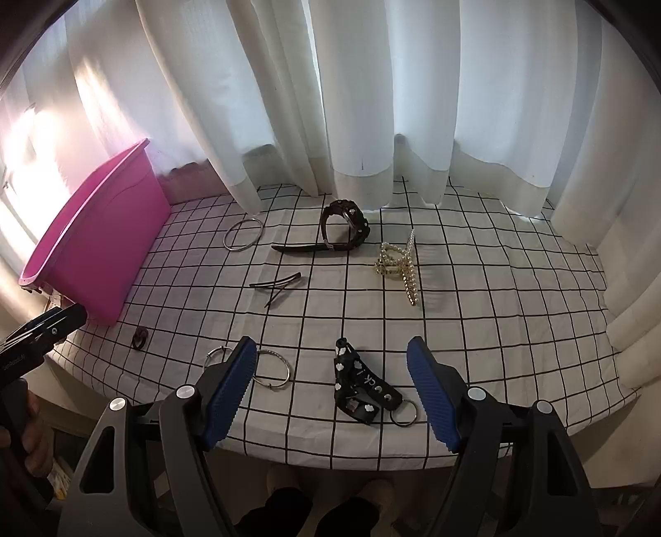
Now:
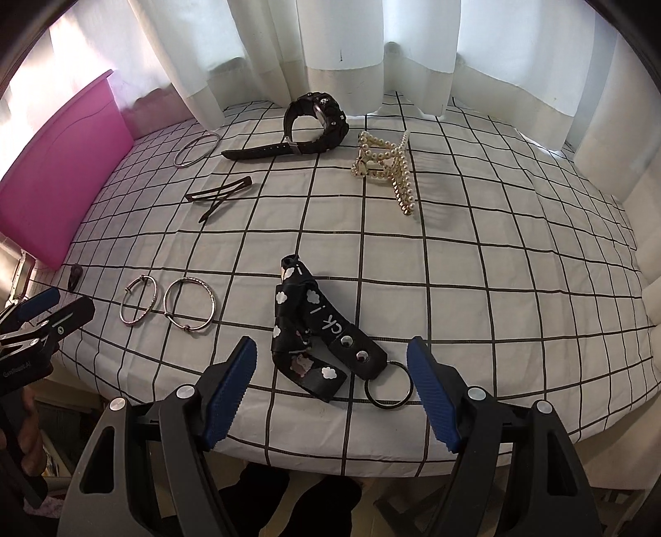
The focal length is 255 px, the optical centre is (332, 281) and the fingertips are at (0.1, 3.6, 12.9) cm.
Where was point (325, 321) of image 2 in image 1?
[365, 378]
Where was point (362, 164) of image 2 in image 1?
[382, 267]
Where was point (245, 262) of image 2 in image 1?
[306, 340]
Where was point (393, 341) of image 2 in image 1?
[406, 387]
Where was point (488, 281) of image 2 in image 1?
[467, 344]
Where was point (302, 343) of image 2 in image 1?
[353, 392]
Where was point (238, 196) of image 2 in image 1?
[292, 286]
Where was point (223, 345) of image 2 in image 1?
[298, 396]
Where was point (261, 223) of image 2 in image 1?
[314, 311]
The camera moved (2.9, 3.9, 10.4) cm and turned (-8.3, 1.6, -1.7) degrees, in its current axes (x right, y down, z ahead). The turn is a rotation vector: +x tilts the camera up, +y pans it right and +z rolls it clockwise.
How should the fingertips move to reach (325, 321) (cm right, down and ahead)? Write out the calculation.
Match in image 1: (365, 378)
Lens distortion: too large to triangulate
Estimated depth ≈ 15.0 cm
Right of the camera = (x − centre x) × depth / focal length = (325 − 332) × 15.0 / 255 = -0.4 cm
Down from the camera = (y − centre y) × depth / focal length = (321 − 281) × 15.0 / 255 = 2.4 cm
From the fingertips = (right, down, depth) − fingertips = (-0.4, 2.4, 15.0) − (0.1, 3.6, 12.9) = (-0.5, -1.2, 2.1) cm
Between the fingers? no
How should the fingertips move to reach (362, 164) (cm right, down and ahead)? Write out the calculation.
Match in image 1: (382, 267)
Lens distortion: too large to triangulate
Estimated depth ≈ 20.4 cm
Right of the camera ≈ 2.6 cm
Down from the camera ≈ -10.2 cm
From the fingertips = (right, down, depth) − fingertips = (2.6, -10.2, 20.4) − (0.1, 3.6, 12.9) = (2.5, -13.8, 7.5) cm
Between the fingers? no
